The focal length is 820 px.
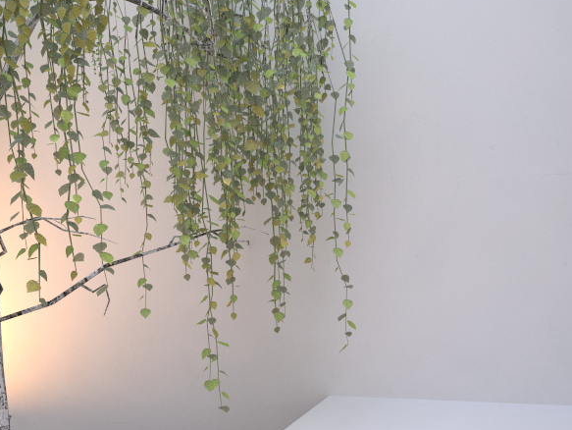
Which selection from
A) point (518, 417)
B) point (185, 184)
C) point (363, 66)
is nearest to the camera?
point (185, 184)

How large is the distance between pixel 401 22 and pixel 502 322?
39.2 inches

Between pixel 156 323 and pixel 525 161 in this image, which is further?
pixel 156 323

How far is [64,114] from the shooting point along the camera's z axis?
1.82 meters

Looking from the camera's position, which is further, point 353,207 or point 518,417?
point 353,207

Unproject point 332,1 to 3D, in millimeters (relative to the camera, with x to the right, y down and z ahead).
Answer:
(136, -664, 2714)

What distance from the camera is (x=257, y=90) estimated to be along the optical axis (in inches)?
87.1

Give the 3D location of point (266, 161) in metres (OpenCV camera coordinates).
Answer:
(-0.05, -0.14, 2.37)

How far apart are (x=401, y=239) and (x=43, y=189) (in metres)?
1.31

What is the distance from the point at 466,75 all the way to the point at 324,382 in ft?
3.67

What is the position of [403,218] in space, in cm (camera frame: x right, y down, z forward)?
(37, 1, 267)

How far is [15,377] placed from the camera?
11.0 feet

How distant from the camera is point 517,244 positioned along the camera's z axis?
8.25 feet

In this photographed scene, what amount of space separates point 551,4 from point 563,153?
0.44 m

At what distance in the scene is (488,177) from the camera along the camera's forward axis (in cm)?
254

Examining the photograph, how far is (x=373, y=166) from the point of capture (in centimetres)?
270

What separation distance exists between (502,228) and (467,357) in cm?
44

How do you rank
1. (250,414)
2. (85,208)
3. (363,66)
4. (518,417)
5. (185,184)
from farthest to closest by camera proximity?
1. (85,208)
2. (250,414)
3. (363,66)
4. (518,417)
5. (185,184)

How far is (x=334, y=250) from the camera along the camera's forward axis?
2.35 meters

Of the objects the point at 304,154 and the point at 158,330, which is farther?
the point at 158,330

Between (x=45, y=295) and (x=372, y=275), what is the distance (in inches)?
48.5

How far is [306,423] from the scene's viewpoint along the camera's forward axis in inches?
100

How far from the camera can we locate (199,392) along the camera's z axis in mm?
3037
